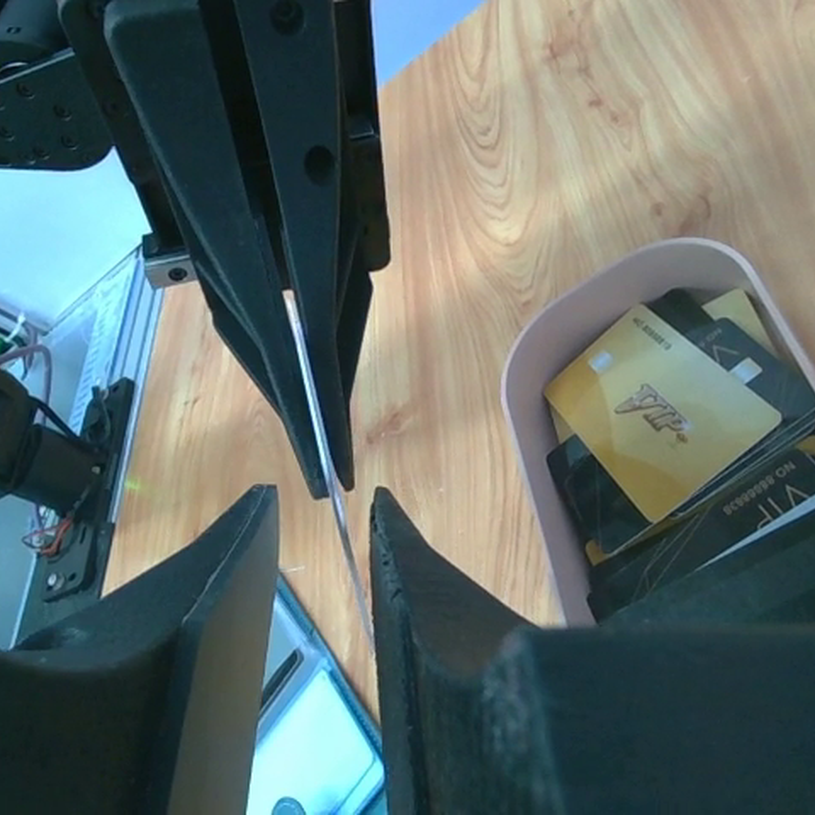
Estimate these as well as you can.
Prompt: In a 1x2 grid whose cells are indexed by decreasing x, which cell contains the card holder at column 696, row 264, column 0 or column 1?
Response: column 0

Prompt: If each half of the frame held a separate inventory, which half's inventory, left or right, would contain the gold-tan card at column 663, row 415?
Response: right

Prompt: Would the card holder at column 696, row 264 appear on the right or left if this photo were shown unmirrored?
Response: right

